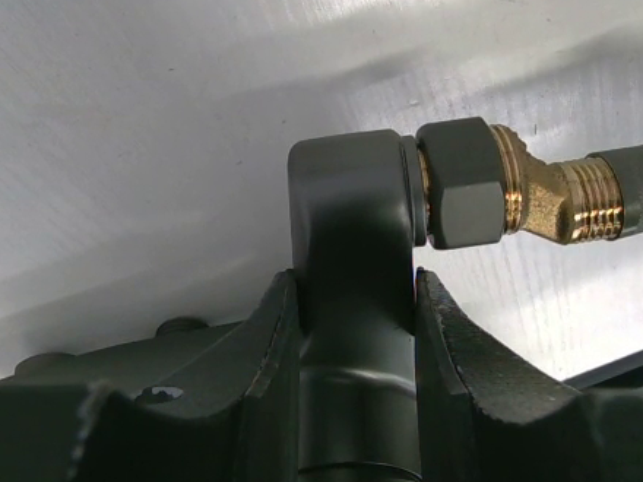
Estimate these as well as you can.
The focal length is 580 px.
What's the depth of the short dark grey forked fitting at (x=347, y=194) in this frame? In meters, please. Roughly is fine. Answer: ~0.12 m
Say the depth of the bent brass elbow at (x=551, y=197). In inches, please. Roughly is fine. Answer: ~5 in
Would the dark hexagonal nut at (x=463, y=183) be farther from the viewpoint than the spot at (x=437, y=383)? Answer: yes
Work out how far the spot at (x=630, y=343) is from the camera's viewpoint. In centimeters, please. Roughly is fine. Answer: ~27 cm
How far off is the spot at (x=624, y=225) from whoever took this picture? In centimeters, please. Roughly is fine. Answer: ~12 cm
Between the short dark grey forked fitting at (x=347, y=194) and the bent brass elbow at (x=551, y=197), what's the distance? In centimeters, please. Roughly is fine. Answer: ~5 cm
